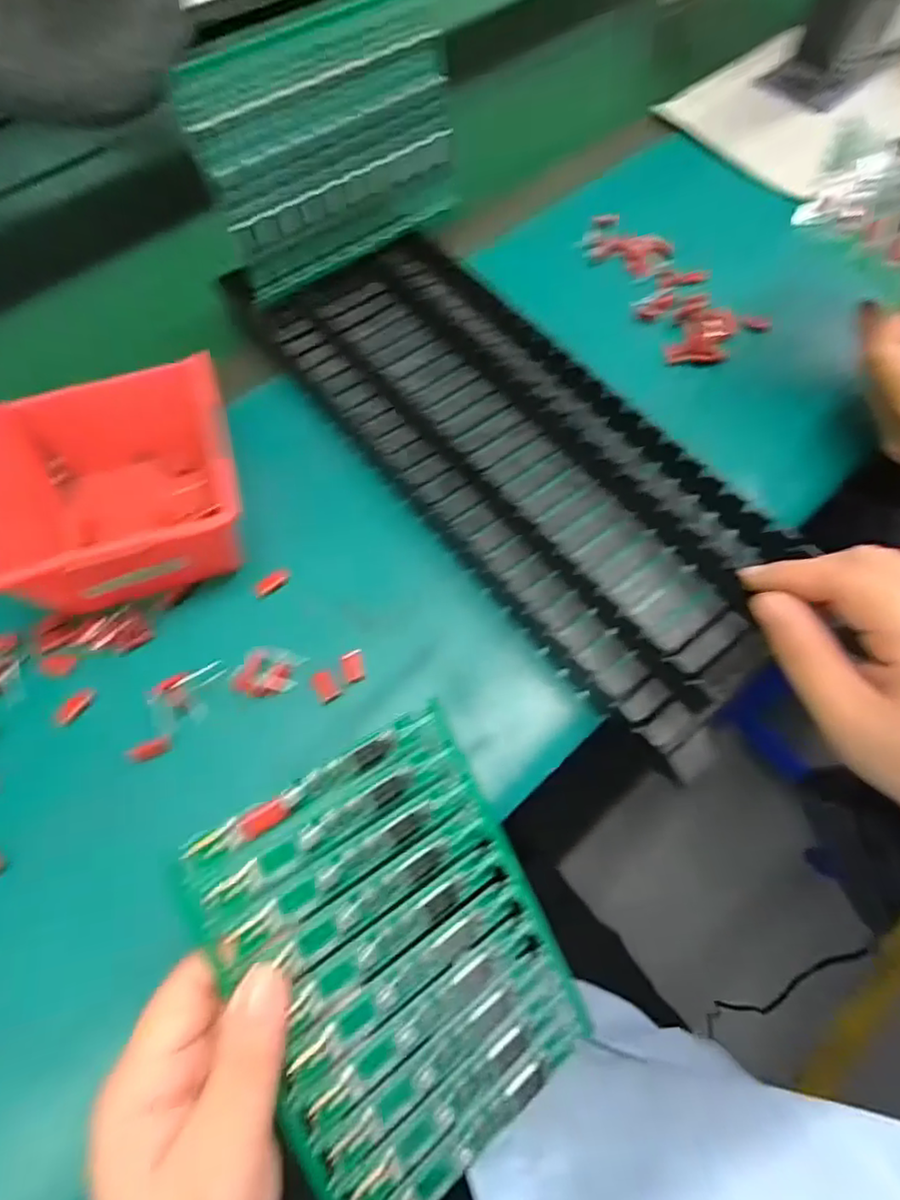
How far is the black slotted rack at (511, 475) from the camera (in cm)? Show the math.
Endpoints: (225, 277), (716, 717)
Actual size ~ 39.1 cm
Size in pixels = sqrt((716 - 225)**2 + (717 - 277)**2) = 659 px
Focal length ~ 610 px
Distance from the camera = focal length * actual size / size in pixels = 610 * 39.1 / 659 = 36.2 cm
